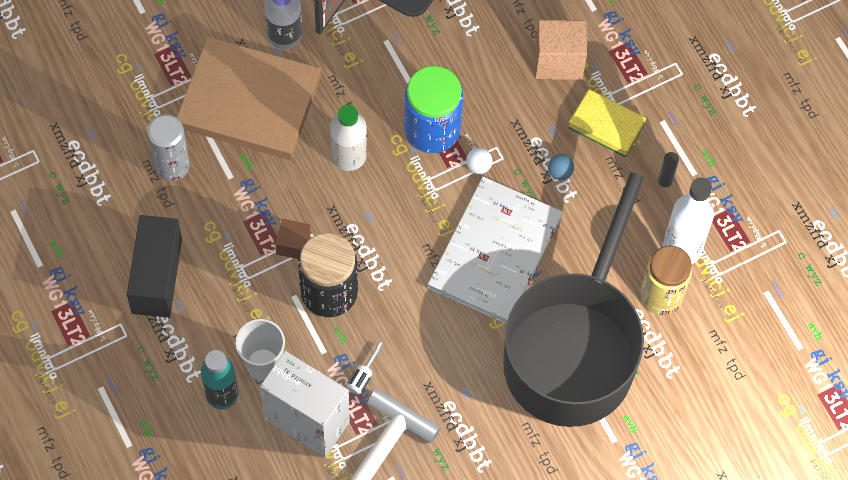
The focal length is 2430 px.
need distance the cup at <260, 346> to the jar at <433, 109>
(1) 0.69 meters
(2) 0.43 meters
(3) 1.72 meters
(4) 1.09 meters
2
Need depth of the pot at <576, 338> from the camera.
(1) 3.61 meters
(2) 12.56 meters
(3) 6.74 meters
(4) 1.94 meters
1
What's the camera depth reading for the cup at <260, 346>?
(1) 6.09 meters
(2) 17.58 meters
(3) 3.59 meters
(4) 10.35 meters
3
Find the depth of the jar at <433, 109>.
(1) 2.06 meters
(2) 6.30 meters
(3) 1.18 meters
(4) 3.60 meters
4
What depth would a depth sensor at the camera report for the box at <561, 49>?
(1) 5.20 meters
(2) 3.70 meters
2
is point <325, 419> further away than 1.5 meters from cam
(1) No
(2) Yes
2
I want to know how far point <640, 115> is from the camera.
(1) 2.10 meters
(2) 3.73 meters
2
